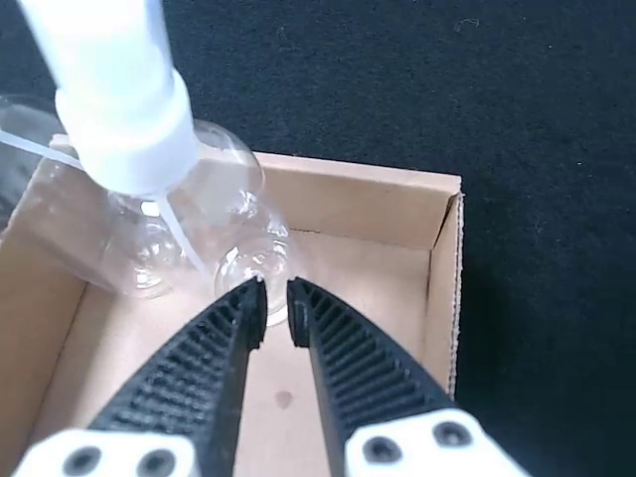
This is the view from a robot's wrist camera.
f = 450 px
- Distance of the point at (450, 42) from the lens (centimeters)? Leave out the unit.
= 23.1
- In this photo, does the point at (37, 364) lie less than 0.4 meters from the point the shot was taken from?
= yep
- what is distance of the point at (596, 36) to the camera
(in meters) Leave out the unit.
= 0.219
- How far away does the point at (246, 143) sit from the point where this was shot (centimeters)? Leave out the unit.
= 22.7
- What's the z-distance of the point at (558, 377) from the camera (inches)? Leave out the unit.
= 6.5
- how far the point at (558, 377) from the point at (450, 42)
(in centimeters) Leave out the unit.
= 16.5
